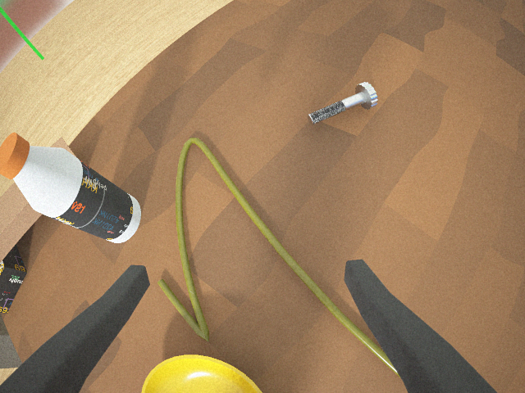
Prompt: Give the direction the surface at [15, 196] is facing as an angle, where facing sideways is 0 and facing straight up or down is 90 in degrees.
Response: around 77°

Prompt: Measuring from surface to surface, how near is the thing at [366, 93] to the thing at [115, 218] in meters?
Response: around 0.193 metres

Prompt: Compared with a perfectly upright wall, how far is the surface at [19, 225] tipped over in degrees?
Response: around 0°

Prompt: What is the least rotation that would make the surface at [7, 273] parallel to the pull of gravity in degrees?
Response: around 0°

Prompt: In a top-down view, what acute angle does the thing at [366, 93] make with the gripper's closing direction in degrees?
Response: around 23°

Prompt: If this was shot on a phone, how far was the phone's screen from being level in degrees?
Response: around 23°

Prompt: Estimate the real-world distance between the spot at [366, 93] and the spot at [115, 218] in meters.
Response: around 0.268 metres

